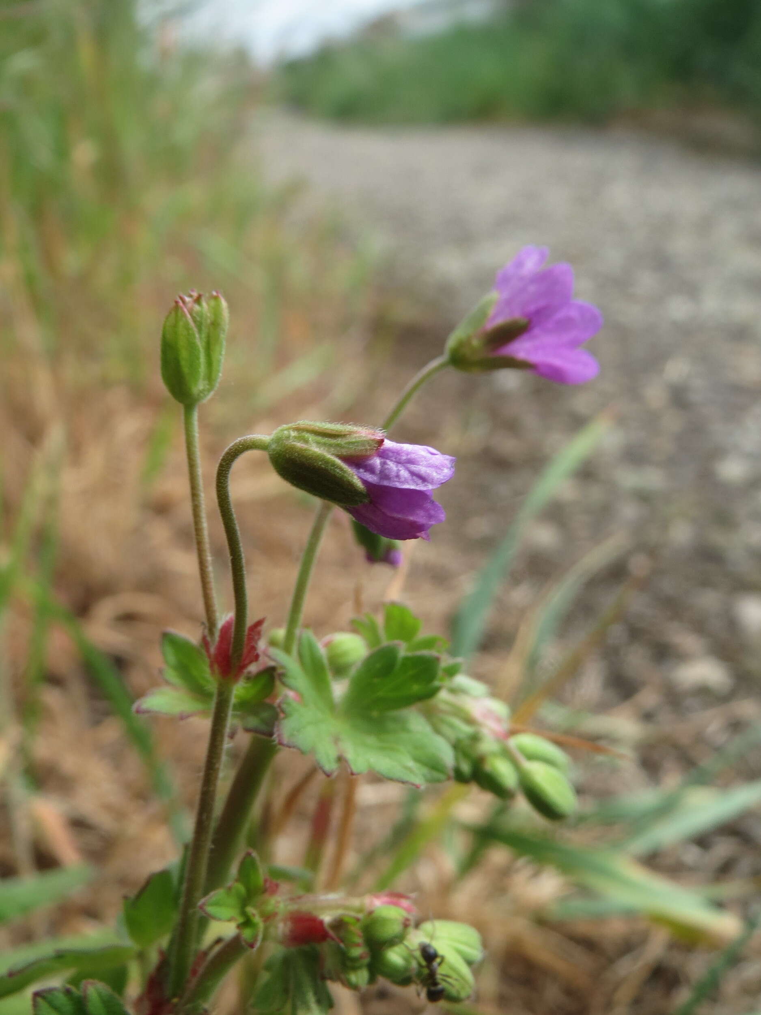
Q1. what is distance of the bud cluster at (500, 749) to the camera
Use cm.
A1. 8.6

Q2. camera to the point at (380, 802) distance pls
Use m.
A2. 0.154

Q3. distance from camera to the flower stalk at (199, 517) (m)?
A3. 0.078

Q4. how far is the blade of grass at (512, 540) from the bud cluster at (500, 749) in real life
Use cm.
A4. 5.9

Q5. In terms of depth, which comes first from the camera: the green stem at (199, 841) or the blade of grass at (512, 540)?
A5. green stem

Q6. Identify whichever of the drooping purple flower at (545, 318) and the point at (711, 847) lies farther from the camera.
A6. point at (711, 847)

